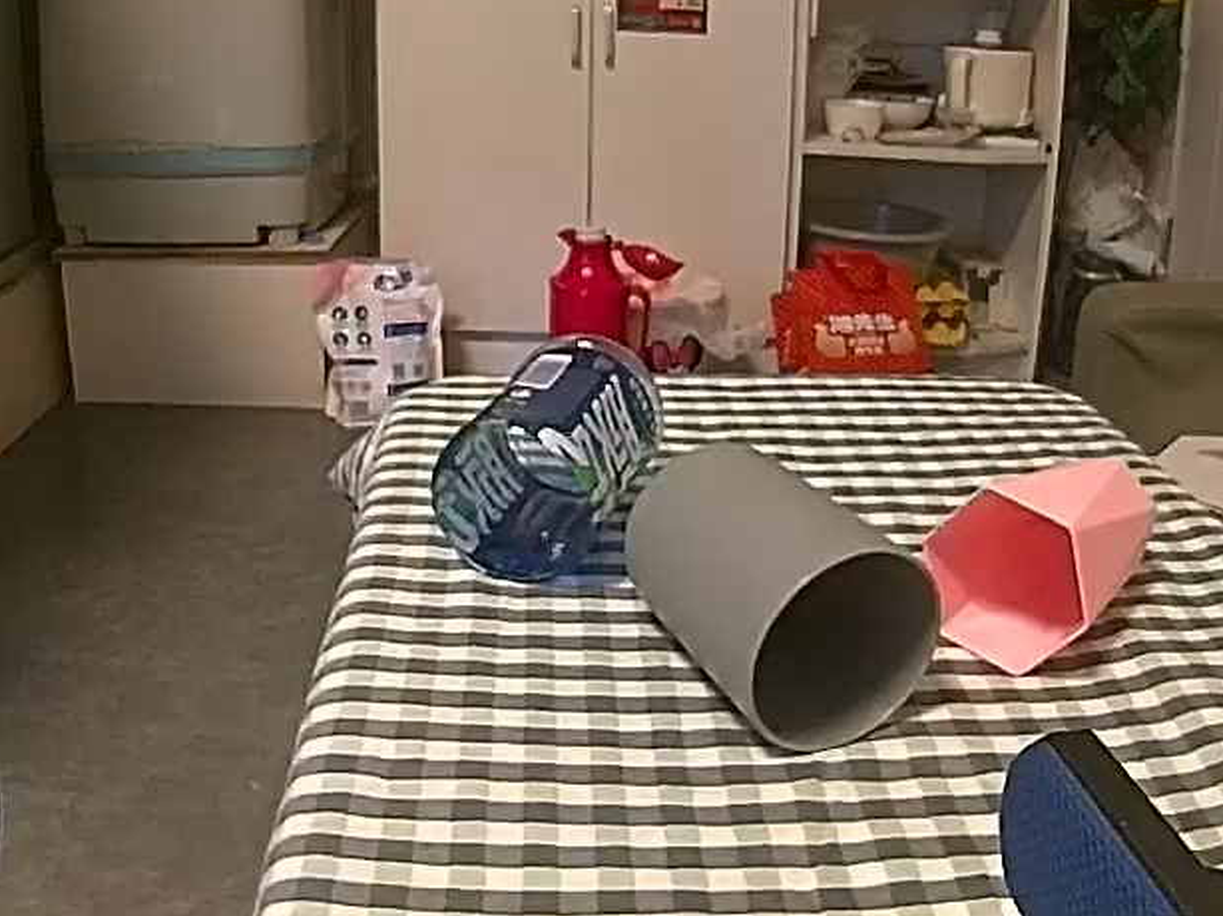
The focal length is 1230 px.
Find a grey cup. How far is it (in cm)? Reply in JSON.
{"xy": [743, 602], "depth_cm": 35.8}
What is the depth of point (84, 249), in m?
2.034
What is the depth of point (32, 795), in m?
1.083
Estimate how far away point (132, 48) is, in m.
1.904
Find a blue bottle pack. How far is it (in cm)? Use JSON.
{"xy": [534, 484], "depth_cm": 45.7}
